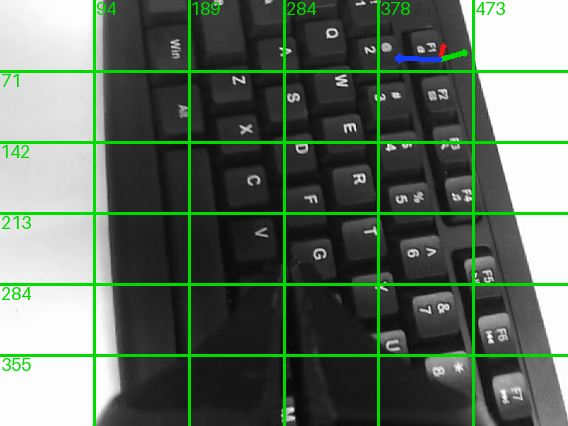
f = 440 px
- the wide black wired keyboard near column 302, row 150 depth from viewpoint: 16 cm.
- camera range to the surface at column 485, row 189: 16 cm.
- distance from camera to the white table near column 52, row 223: 17 cm.
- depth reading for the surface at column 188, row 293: 15 cm.
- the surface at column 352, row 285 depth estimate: 15 cm.
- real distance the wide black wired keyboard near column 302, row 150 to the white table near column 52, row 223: 10 cm.
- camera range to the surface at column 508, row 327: 15 cm.
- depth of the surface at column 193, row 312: 14 cm.
